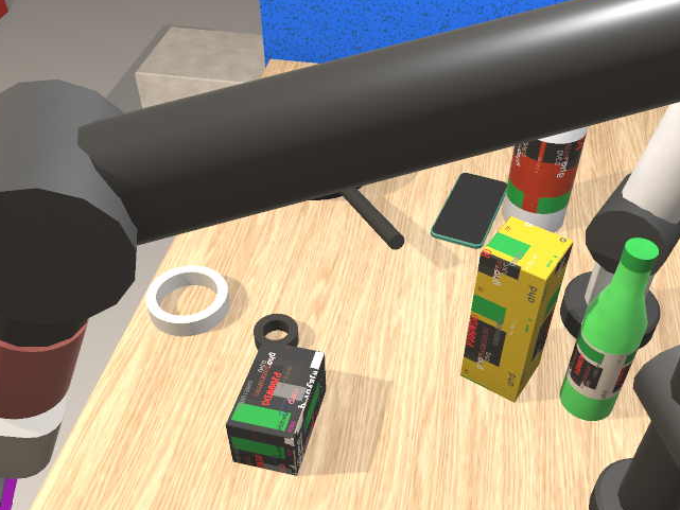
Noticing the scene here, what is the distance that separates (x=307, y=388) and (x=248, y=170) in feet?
1.58

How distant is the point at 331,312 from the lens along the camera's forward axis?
0.93m

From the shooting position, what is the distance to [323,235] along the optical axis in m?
1.04

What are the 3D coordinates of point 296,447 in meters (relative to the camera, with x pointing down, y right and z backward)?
(0.193, -0.044, -0.737)

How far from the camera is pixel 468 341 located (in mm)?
813

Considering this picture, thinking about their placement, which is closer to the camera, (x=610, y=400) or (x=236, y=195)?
(x=236, y=195)

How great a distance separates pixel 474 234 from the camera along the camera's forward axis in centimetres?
102.7

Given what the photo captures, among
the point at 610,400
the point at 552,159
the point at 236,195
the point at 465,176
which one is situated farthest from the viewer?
the point at 465,176

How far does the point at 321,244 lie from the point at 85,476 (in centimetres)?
42.9

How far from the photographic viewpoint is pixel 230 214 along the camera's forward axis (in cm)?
32.9

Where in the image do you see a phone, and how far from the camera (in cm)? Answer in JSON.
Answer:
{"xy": [469, 210], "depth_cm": 106.6}

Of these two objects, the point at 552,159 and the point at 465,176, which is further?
the point at 465,176

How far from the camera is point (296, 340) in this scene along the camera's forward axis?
886 mm

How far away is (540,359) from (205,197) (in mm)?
647

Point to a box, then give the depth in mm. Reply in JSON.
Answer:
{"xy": [277, 407], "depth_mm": 745}

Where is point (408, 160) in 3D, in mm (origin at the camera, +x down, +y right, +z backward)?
(-42, 31, -328)

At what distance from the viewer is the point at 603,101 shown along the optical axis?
1.074 feet

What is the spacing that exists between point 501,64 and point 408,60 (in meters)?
0.04

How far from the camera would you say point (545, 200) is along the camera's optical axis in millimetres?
994
